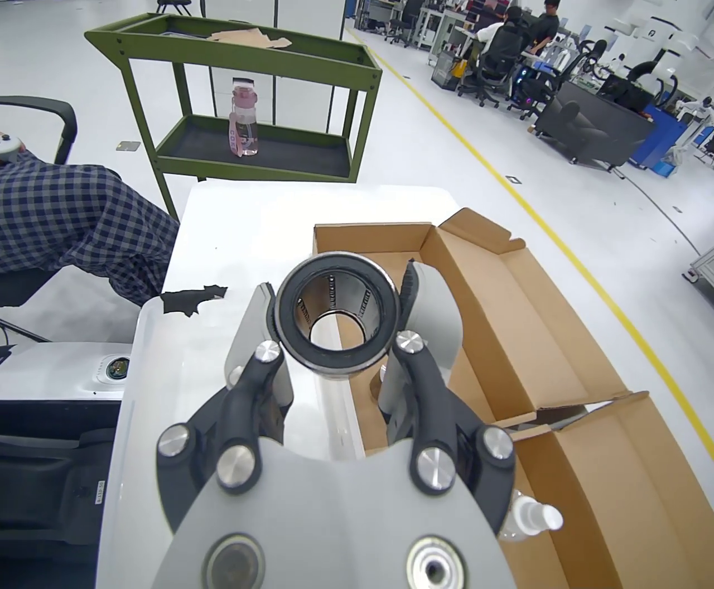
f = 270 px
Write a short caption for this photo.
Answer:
Robot gripper holding a hollow cylinder over a table
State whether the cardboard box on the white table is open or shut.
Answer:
Open
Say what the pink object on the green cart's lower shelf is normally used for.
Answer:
Carrying drinks
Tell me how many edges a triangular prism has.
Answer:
A triangular prism has nine edges.
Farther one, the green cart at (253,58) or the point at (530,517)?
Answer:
The green cart
